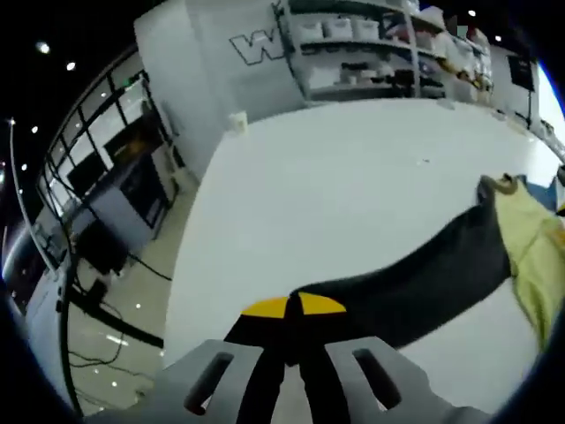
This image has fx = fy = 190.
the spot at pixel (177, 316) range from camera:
7 inches.
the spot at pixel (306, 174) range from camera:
13 inches.
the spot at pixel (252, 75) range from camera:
72 inches.
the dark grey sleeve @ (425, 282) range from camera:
5 inches.
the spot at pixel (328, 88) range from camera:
63 inches.
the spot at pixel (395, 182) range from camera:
10 inches.
